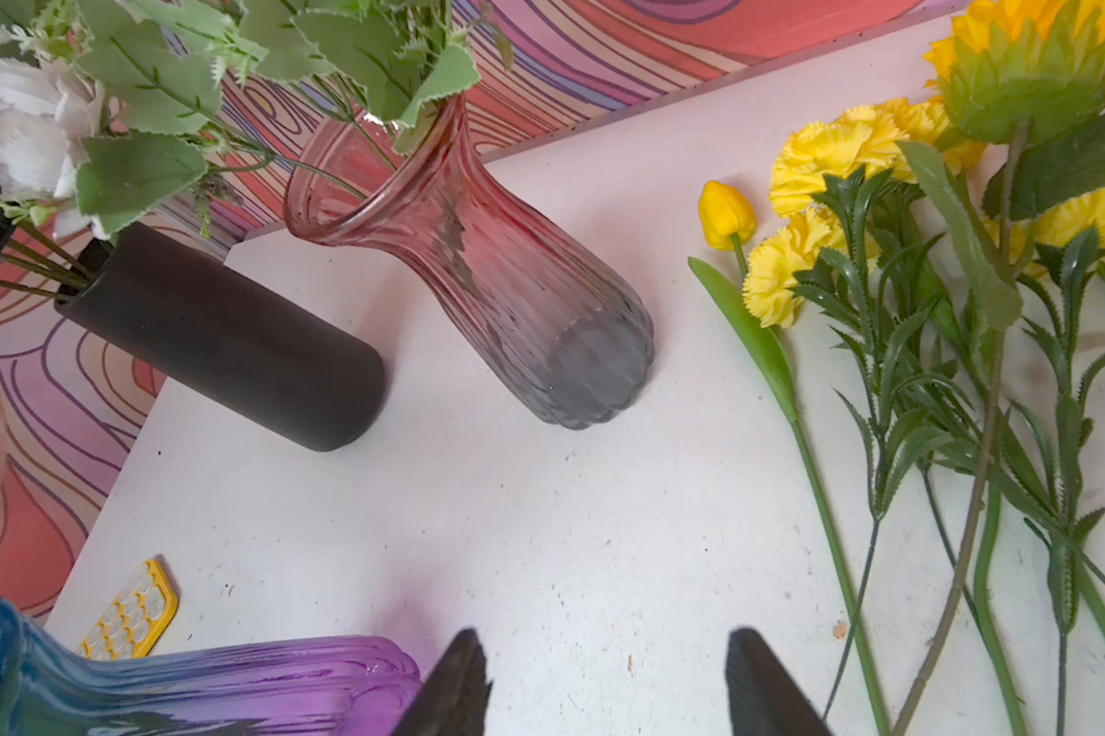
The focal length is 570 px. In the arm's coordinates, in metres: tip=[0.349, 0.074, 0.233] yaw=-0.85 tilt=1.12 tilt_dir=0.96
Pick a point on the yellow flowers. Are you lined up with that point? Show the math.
Yellow flowers: pixel (828, 154)
Spot straight below the gripper: (815, 723)
Offset right in the image ≈ 0.065 m
Offset up in the image ≈ 0.227 m
Image right, in the arm's axes = (cos(yaw), sin(yaw)) = (cos(-0.85), sin(-0.85)) = (0.660, -0.751)
Image up, in the arm's axes = (-sin(yaw), cos(yaw)) = (0.751, 0.660)
Move = offset right * image right + offset up * image up = 0.065 * (0.660, -0.751) + 0.227 * (0.751, 0.660) = (0.213, 0.101) m
New position = tip + move = (0.349, 0.074) + (0.213, 0.101) = (0.562, 0.175) m
Length of the move = sqrt(0.213^2 + 0.101^2) = 0.236 m
Lined up (within 0.02 m)? 0.236 >= 0.02, so no
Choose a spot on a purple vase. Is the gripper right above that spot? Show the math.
Purple vase: pixel (187, 717)
Spot straight below the gripper: (815, 723)
Offset right in the image ≈ -0.252 m
Offset up in the image ≈ -0.001 m
Image right, in the arm's axes = (cos(yaw), sin(yaw)) = (cos(-0.85), sin(-0.85)) = (0.660, -0.751)
Image up, in the arm's axes = (-sin(yaw), cos(yaw)) = (0.751, 0.660)
Move = offset right * image right + offset up * image up = -0.252 * (0.660, -0.751) + (-0.001) * (0.751, 0.660) = (-0.167, 0.189) m
New position = tip + move = (0.349, 0.074) + (-0.167, 0.189) = (0.182, 0.263) m
Length of the move = sqrt((-0.167)^2 + 0.189^2) = 0.252 m
Lined up (within 0.02 m)? 0.252 >= 0.02, so no
